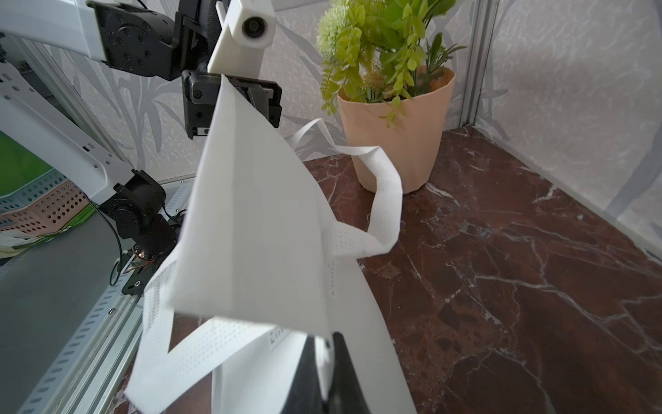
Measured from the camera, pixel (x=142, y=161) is 71.6 cm away.
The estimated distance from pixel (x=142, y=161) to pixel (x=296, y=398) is 87.5 cm.
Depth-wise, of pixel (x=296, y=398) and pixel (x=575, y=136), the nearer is pixel (x=296, y=398).
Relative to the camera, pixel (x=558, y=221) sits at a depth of 35.6 cm.
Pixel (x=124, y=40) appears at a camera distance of 25.0 cm.
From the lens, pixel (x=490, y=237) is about 35.8 cm away.
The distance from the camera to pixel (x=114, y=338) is 35.6 cm.
